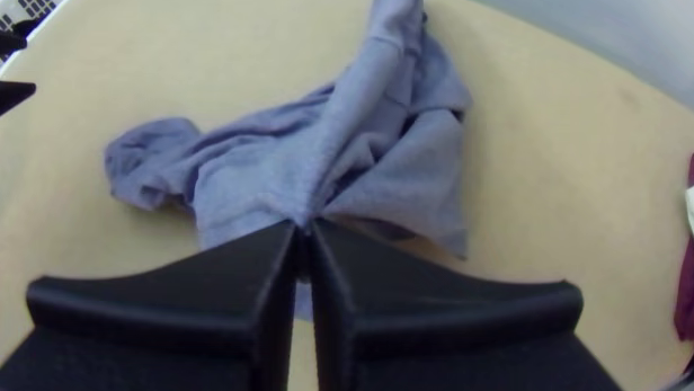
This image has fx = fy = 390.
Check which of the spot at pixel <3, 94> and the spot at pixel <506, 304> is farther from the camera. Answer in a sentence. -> That would be the spot at pixel <3, 94>.
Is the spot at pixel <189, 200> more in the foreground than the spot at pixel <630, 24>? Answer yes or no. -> Yes.
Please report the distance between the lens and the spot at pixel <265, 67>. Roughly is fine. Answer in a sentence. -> The spot at pixel <265, 67> sits about 42 centimetres away.
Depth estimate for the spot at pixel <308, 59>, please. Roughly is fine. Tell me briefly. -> Maybe 42 centimetres.
